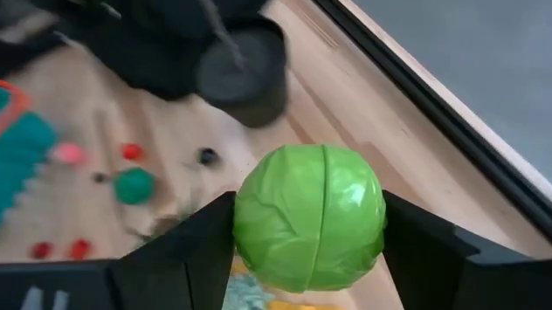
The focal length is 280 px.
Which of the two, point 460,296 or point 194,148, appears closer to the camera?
point 460,296

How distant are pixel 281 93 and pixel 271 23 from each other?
0.082 metres

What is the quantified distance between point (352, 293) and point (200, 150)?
0.849ft

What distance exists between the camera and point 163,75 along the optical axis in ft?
1.454

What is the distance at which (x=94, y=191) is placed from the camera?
41.6cm

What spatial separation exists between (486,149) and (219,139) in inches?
12.72

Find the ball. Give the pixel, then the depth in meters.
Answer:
(251, 233), 0.090 meters

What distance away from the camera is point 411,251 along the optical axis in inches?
3.12

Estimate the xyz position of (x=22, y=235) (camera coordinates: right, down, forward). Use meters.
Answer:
(-0.373, 0.118, 0.419)

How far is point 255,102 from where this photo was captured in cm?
30.7

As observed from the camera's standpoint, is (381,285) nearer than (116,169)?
Yes

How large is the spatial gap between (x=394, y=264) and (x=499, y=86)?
354mm

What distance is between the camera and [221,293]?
8.7cm

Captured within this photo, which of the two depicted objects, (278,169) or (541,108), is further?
(541,108)

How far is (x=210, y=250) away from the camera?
7.6cm

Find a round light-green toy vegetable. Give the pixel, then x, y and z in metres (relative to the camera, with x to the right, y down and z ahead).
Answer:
[309, 215], at (0.010, 0.018, 0.083)

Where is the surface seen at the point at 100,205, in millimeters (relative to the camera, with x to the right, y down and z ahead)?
(-250, 72, 404)

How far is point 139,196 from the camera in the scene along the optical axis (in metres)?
0.372

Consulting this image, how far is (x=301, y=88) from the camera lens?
39.5 centimetres
